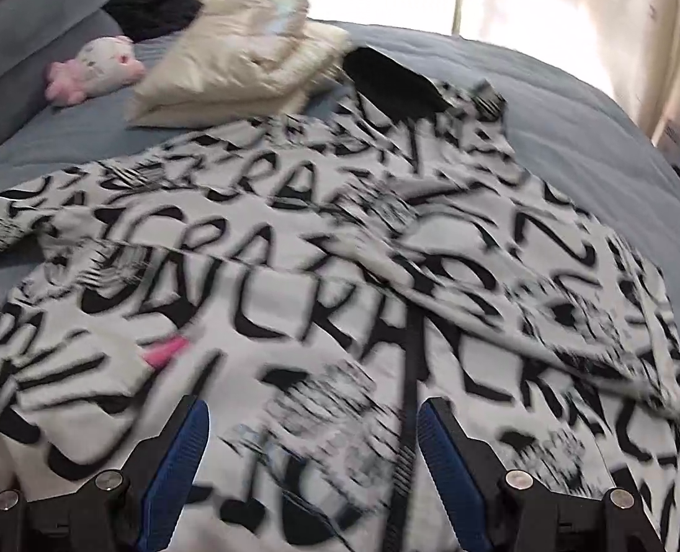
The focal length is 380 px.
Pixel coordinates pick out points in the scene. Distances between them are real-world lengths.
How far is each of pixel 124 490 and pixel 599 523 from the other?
0.358 feet

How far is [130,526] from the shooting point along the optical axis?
5.7cm

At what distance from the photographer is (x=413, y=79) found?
702mm

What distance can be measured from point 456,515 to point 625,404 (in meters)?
0.357

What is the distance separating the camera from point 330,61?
2.409ft

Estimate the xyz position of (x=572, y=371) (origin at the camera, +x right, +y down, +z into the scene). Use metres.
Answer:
(0.238, 0.091, 0.330)

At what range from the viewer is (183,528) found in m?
0.195

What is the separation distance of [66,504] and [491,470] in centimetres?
10.1

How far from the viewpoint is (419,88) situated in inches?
27.52

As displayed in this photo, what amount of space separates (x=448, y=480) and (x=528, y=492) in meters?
0.025

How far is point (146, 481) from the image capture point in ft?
0.227

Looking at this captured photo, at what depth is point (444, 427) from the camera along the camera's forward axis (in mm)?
98

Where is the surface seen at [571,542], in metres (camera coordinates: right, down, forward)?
(0.054, 0.057, 0.059)

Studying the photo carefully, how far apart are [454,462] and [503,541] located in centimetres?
2.9

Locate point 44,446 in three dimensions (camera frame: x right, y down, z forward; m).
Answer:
(-0.234, 0.133, 0.217)

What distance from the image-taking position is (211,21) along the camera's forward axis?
2.193ft

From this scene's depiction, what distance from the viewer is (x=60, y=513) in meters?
0.055
